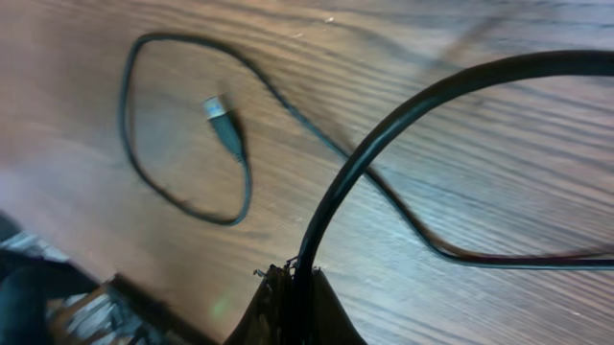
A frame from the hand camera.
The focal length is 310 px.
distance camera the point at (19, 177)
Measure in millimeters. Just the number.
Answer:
469
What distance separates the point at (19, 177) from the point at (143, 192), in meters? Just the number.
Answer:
0.313
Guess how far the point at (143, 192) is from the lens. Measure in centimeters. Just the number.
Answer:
31.2
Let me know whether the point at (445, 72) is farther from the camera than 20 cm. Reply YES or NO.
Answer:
NO
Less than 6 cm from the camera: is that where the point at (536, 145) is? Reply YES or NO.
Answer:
NO
